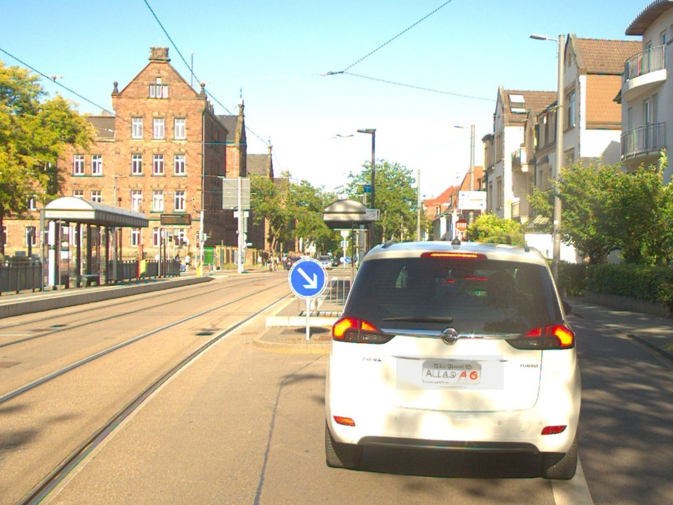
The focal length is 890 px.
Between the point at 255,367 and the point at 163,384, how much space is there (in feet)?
5.38

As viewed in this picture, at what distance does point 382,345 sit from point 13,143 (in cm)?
5451

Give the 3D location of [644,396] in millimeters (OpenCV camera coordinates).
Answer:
(3658, 1632, 10369)

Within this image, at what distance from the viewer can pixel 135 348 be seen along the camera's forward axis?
1532 centimetres

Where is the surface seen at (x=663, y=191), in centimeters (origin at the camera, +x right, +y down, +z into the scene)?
(1054, -186, 2810)

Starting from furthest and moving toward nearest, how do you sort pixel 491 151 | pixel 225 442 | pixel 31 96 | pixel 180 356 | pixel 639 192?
pixel 491 151
pixel 31 96
pixel 639 192
pixel 180 356
pixel 225 442

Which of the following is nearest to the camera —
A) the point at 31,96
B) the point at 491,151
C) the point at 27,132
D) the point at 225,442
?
the point at 225,442

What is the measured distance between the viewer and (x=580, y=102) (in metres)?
48.9

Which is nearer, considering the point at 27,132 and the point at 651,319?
the point at 651,319

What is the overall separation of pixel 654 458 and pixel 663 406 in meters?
2.95

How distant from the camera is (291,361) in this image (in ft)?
42.8

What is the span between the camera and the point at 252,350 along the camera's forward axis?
14638mm

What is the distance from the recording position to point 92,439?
7669mm

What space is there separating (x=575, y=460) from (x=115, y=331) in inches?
551

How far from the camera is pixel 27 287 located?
98.8 feet

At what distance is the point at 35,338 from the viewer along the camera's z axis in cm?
1750

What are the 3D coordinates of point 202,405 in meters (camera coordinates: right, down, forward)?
(-1.37, 1.50, 9.38)

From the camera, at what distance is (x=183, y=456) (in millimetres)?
7048

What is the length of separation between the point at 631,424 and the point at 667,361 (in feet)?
18.9

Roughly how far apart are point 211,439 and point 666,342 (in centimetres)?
1075

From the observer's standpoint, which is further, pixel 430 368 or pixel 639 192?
pixel 639 192

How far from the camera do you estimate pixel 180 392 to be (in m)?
10.2

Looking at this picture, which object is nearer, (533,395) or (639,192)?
(533,395)
